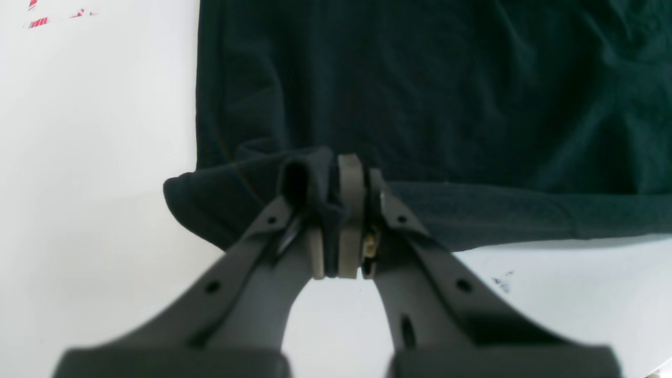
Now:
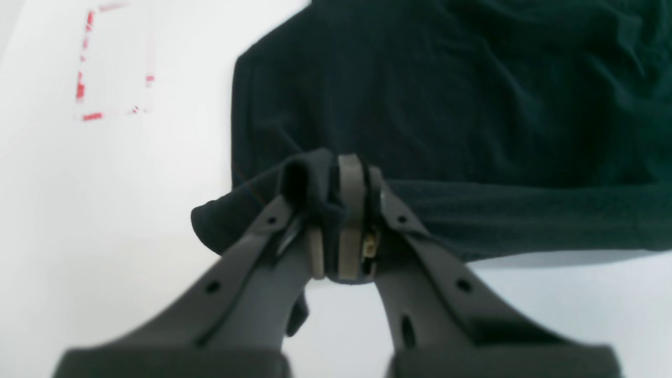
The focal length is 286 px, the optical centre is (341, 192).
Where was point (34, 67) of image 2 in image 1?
out of view
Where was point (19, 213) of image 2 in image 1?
out of view
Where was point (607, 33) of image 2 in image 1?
out of view
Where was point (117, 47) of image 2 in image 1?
out of view
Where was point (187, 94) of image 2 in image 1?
out of view
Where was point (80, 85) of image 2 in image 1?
out of view
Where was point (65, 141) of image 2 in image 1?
out of view
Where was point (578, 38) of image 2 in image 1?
out of view
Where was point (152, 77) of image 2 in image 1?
out of view
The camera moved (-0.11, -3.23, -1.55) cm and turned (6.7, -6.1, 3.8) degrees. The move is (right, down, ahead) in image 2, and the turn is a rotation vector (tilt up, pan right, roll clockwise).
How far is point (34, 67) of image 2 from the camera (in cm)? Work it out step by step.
Same point in image 1: out of view, so can't triangulate
Depth by eye ≈ 34.2 cm
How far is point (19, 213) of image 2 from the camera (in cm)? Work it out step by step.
Same point in image 1: out of view, so can't triangulate
Depth by eye ≈ 28.7 cm
